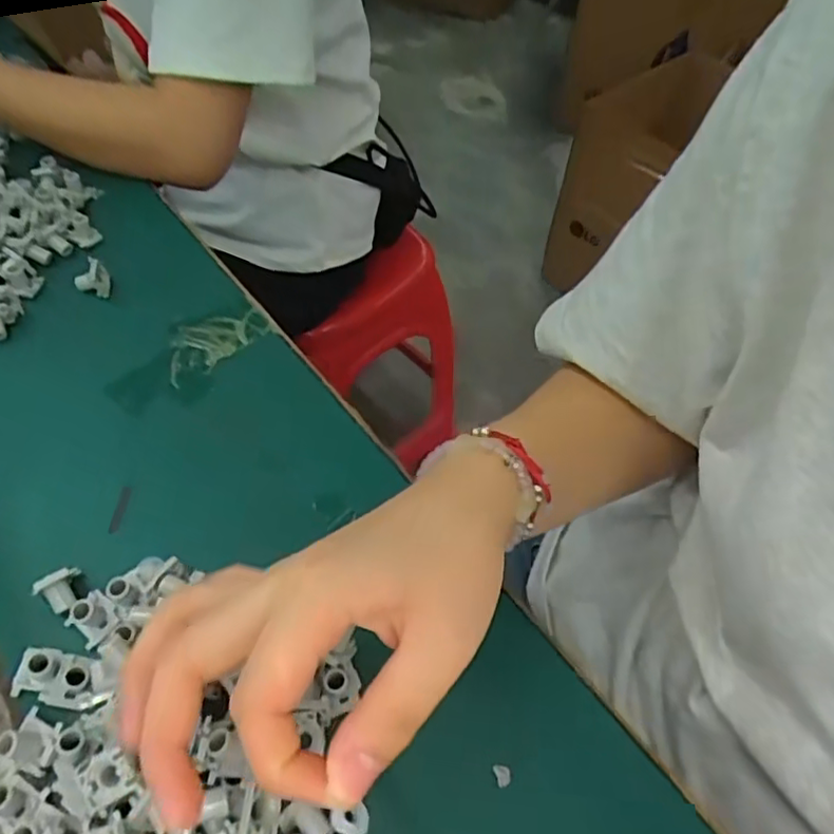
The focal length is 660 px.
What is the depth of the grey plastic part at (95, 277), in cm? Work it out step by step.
Endpoints: (74, 277), (111, 290)
Real size ~ 2.5 cm
Apparent size = sqrt((111 - 74)**2 + (290 - 277)**2) = 39 px
Distance = focal length * real size / apparent size = 660 * 2.5 / 39 = 42.3 cm
